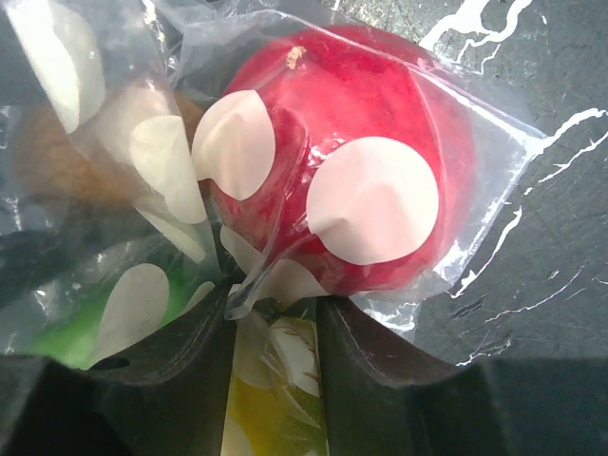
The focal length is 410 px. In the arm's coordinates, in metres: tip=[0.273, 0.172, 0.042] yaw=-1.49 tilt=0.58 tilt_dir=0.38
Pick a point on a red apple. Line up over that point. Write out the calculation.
Red apple: at (334, 154)
Spot straight below the gripper: (275, 284)
Gap right in the image ≈ 0.021 m
Gap up in the image ≈ 0.053 m
Image right, in the arm's axes = (cos(yaw), sin(yaw)) = (cos(-1.49), sin(-1.49)) = (0.081, -0.997)
Image up, in the arm's axes = (-sin(yaw), cos(yaw)) = (0.997, 0.081)
Move = gap right * image right + gap up * image up = 0.021 * (0.081, -0.997) + 0.053 * (0.997, 0.081) = (0.055, -0.017) m
New position = tip + move = (0.273, 0.172) + (0.055, -0.017) = (0.328, 0.155) m
Length of the move = sqrt(0.055^2 + (-0.017)^2) = 0.058 m
Already lined up (within 0.02 m)? 0.058 >= 0.02, so no
